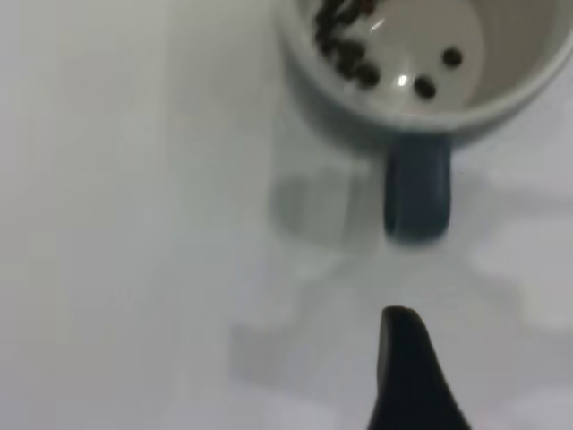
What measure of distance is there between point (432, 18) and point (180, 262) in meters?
0.161

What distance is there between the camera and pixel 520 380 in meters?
0.245

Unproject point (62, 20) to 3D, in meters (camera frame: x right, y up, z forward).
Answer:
(-0.112, 0.098, 0.270)

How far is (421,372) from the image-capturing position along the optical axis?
9.7cm

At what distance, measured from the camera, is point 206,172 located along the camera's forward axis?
261 mm

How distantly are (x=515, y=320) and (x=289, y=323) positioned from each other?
10.1 centimetres

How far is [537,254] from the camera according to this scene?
0.241 m

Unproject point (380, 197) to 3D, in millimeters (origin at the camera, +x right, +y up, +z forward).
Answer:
(40, 11, 249)

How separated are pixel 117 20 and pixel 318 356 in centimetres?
18.7

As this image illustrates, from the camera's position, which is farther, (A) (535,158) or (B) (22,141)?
(B) (22,141)

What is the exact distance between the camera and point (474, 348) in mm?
247

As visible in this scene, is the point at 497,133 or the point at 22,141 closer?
the point at 497,133

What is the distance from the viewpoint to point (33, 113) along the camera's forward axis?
0.900ft

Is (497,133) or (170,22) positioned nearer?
(497,133)

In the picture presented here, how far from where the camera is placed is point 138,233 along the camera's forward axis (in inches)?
10.56

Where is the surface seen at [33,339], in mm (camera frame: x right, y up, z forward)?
(-130, -59, 278)

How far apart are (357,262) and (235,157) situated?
0.075 meters

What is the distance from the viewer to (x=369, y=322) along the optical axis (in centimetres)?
25.2

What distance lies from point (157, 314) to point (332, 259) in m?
0.090

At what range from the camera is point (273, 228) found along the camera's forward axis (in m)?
0.257
